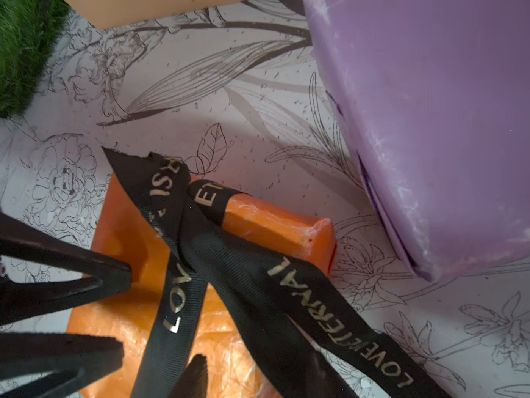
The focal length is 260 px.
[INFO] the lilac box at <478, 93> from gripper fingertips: 12 centimeters
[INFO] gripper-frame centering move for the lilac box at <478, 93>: right 8 centimeters and up 9 centimeters
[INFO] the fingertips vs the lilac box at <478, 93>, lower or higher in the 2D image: lower
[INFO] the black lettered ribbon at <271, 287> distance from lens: 10 centimeters
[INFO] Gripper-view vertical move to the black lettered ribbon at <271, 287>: up
